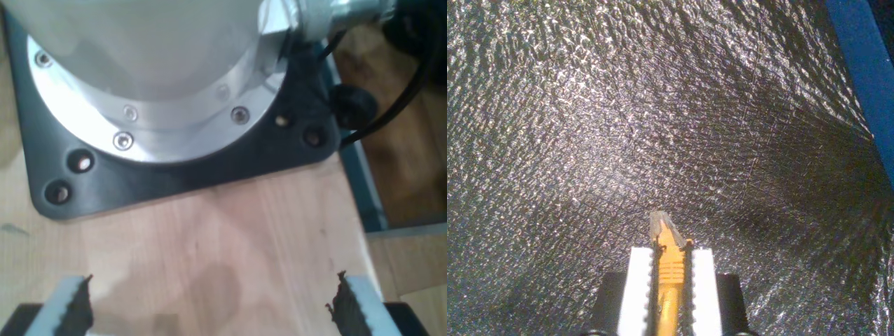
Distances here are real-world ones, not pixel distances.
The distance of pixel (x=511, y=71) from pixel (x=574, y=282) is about 169 millimeters.
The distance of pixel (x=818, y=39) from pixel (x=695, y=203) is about 187 millimeters.
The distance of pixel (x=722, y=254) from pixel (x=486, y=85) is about 223 millimeters.
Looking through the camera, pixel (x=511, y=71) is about 335 millimeters away.
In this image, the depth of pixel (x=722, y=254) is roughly 326 millimeters.
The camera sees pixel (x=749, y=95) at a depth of 362 millimeters.
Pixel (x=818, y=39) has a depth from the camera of 382 millimeters.
